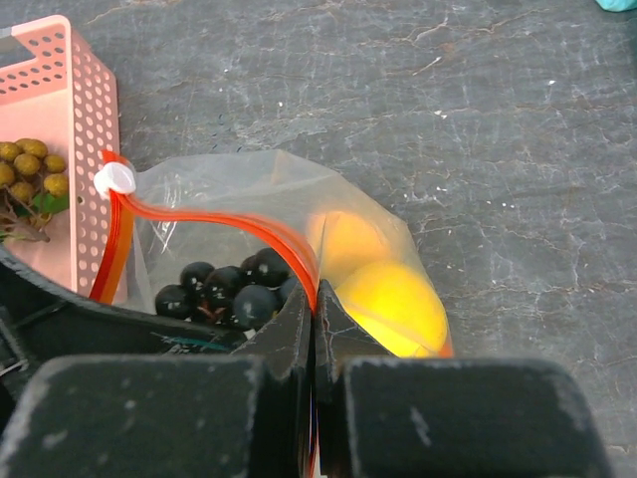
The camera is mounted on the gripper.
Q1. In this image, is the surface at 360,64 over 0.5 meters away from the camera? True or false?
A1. false

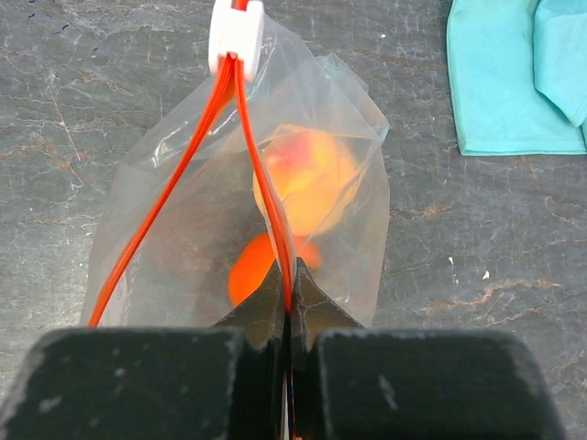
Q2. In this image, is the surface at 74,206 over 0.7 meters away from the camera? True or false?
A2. false

